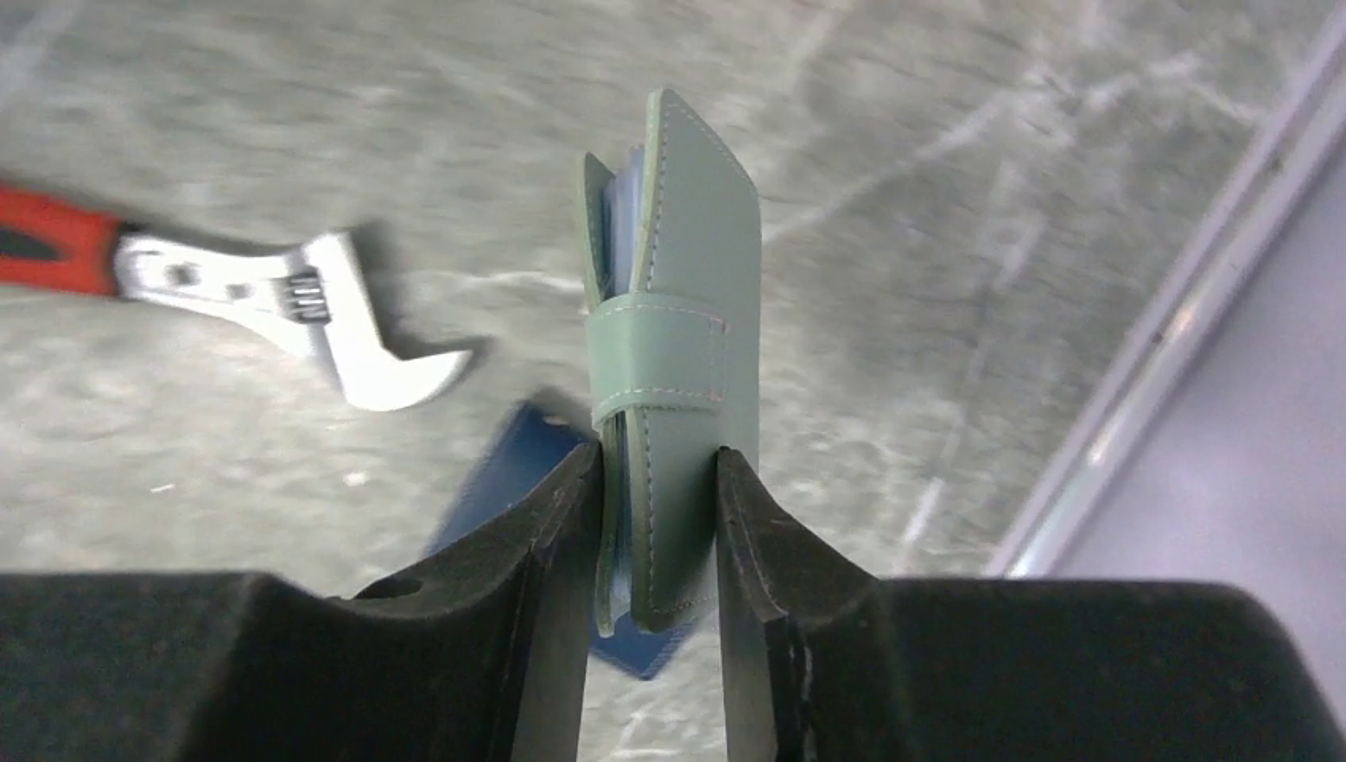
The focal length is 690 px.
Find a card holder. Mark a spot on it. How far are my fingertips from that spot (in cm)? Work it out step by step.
Where the fingertips would meet: at (658, 464), depth ≈ 14.9 cm
Card holder: at (670, 218), depth ≈ 13.6 cm
Forward = object depth − fingertip depth = 13.6 − 14.9 = -1.3 cm
Right of the fingertips ≈ 0.3 cm
Down from the fingertips ≈ -5.0 cm
Total distance = √(forward² + right² + down²) = √((-1.3)² + 0.3² + (-5.0)²) = 5.2 cm
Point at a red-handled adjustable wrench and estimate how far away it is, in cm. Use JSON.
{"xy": [292, 294], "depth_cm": 24.9}
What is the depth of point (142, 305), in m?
0.261
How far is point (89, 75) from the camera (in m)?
0.241
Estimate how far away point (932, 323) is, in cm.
26.8
